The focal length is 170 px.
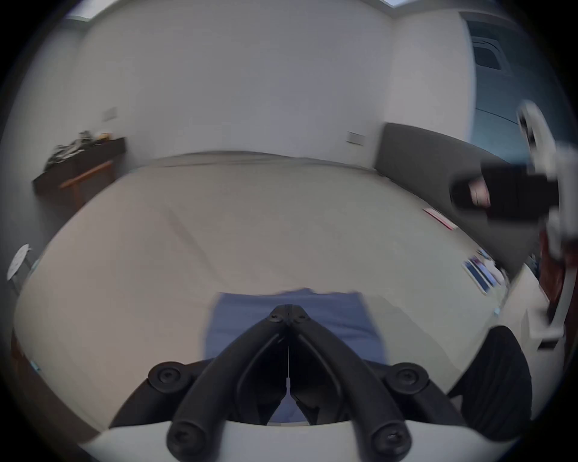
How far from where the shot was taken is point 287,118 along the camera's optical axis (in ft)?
3.708

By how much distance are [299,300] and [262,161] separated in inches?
38.05

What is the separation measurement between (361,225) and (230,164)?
2.578 ft

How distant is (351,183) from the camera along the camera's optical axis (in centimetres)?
90.6

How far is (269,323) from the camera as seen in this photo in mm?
85

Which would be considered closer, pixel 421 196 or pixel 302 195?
pixel 302 195

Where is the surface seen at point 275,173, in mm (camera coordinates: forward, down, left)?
(843, -297, 68)

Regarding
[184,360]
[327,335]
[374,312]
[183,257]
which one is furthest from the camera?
[183,257]

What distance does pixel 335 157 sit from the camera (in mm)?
1390

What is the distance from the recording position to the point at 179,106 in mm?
867

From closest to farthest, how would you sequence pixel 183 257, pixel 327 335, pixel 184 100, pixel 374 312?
pixel 327 335
pixel 374 312
pixel 183 257
pixel 184 100

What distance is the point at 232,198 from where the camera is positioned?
0.553m

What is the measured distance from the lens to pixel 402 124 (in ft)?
3.425

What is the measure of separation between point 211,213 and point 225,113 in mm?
1014

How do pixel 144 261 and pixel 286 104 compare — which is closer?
pixel 144 261

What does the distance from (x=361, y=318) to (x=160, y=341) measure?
314 mm

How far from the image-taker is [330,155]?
1.375m

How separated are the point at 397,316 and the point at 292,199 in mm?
482

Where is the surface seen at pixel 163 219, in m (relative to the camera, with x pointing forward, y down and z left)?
(0.404, -0.035, 0.360)

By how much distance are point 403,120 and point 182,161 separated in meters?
1.757

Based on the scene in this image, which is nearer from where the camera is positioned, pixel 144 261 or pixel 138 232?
pixel 144 261

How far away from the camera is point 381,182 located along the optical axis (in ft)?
3.619

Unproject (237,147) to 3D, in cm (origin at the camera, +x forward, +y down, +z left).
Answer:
(117.9, -65.1, 40.2)
